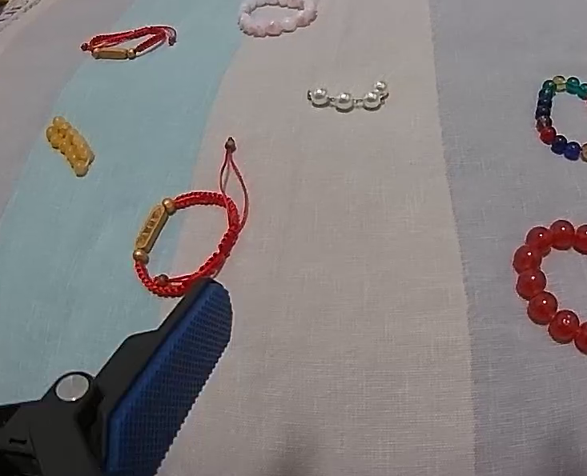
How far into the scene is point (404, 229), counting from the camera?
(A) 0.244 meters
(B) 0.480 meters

(A) 0.244 meters

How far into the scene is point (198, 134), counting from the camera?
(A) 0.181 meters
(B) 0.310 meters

(B) 0.310 meters

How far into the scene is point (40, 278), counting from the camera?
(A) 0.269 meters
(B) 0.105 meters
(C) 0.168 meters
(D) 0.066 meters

(A) 0.269 meters

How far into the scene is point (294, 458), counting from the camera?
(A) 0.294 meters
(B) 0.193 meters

(B) 0.193 meters

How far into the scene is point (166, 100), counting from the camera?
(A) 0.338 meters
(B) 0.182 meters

(A) 0.338 meters

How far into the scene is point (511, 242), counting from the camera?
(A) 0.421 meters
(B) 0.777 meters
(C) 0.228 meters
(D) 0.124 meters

(C) 0.228 meters

